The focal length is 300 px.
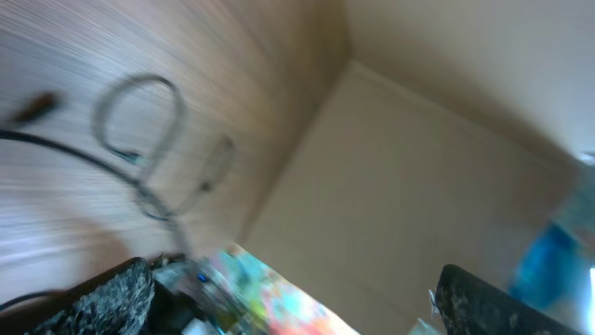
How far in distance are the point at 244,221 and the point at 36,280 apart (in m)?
0.625

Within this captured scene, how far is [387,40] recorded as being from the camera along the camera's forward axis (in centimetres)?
77.0

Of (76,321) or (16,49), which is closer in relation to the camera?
(76,321)

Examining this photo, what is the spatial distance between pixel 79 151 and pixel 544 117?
2.882ft

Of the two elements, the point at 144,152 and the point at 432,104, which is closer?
the point at 144,152

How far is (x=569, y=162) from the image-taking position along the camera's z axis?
795 millimetres

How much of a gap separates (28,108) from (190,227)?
0.461 m

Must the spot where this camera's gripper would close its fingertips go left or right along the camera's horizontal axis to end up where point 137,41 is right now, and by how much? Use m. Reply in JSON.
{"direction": "left", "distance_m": 0.181}

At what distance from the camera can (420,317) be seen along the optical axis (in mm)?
936

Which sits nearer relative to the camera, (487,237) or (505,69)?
(505,69)

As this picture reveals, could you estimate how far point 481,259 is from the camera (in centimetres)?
90.3

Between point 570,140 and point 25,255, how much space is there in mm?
1042

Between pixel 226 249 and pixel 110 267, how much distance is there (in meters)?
0.506

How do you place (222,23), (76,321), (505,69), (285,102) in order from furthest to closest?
(285,102), (505,69), (222,23), (76,321)

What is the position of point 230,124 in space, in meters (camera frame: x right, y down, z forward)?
(-0.135, -0.087, 0.600)

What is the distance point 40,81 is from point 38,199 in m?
0.144

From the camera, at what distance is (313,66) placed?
789 mm

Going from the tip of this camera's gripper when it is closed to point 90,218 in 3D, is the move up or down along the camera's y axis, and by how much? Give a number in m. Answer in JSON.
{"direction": "down", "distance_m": 0.037}

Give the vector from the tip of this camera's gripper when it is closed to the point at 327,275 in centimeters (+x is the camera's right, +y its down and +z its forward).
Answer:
(10.0, 32.9, 91.9)

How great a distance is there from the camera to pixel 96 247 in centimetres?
46.4

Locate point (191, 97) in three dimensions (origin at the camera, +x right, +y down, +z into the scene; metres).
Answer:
(-0.164, -0.109, 0.465)

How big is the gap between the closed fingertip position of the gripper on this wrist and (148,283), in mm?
47

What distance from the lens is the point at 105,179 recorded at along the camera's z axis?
1.337ft

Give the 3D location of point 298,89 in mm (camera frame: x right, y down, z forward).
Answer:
(2, -205, 792)

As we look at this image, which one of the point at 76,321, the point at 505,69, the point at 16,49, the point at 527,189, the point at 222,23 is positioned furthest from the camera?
the point at 527,189

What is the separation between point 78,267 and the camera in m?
0.456

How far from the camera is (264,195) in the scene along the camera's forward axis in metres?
1.036
